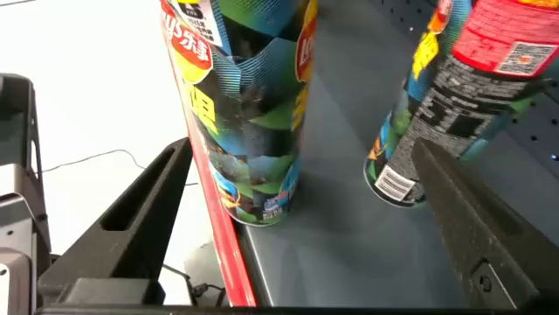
Q1. the spot at pixel [354, 142] or the spot at pixel [201, 253] nearer to camera
A1. the spot at pixel [354, 142]

Q2. distance camera the spot at pixel [378, 149]
A2. 0.238m

Q3. What is the distance between the camera and the spot at pixel [384, 44]?
A3. 0.383m

Q4. The spot at pixel [386, 293] and the spot at pixel [216, 294]: which of them is farther from the lens?
A4. the spot at pixel [216, 294]

Q5. distance from the spot at pixel [201, 253] to the spot at pixel [386, 293]?
A5. 0.999m

